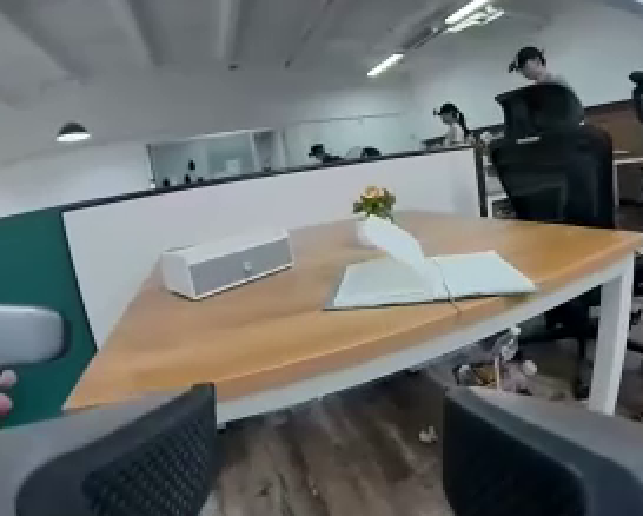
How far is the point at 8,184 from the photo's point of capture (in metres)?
4.484

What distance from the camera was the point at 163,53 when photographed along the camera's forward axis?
4.644 m

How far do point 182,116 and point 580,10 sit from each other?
6007 mm

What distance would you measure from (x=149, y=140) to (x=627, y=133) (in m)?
6.815

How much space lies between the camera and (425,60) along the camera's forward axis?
537.1 cm

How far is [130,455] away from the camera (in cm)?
6.9

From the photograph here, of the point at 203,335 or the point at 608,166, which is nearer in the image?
the point at 203,335

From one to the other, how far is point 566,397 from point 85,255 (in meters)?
1.923

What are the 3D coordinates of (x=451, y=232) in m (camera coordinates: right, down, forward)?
(0.353, -0.066, 0.935)

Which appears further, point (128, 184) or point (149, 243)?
point (128, 184)

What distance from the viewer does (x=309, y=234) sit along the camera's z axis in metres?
1.206

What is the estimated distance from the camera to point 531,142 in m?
1.110

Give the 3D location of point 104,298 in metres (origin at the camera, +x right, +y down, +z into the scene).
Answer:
(-0.829, 0.169, 1.250)

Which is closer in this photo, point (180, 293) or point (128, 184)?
point (180, 293)

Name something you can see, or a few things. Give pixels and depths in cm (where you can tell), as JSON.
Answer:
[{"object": "small potted plant", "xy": [375, 208]}, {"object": "open notebook", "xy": [434, 281], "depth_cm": 54.4}, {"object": "white box", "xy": [224, 267], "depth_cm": 68.6}, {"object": "counter", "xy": [241, 323], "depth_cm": 51.8}]

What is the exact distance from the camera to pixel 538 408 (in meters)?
0.082

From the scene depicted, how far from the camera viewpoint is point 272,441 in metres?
1.317

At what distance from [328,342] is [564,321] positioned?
1537 millimetres
